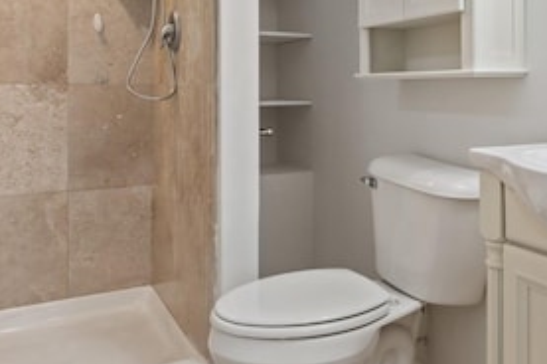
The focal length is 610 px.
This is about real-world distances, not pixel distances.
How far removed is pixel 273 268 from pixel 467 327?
3.57 feet

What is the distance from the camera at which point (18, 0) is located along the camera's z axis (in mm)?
2640

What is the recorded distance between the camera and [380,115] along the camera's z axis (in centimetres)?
224

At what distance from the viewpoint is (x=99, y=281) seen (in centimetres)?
296

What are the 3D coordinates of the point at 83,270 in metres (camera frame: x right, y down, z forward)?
(-0.81, 0.36, 2.93)

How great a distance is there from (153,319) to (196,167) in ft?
2.83

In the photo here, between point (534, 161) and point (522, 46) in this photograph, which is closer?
point (534, 161)

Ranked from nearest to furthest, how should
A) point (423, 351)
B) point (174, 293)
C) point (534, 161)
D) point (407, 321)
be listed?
point (534, 161) < point (407, 321) < point (423, 351) < point (174, 293)

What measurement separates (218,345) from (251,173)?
602mm

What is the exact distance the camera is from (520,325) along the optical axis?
125cm

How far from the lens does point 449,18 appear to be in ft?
5.69

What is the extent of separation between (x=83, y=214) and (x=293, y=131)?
3.26 ft

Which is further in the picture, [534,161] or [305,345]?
[305,345]

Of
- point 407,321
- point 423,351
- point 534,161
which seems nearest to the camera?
point 534,161

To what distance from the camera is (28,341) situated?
2.69 m

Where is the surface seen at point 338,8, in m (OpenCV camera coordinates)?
(0.28, -0.73, 2.47)

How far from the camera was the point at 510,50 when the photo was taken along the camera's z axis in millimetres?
1540

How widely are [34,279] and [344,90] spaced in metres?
1.55

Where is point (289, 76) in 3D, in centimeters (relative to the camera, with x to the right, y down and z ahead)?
(8, -52, 295)

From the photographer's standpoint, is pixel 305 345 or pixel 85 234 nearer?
pixel 305 345

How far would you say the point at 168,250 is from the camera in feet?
8.84

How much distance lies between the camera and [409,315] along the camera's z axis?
1.78m

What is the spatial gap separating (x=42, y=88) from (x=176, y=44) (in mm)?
665
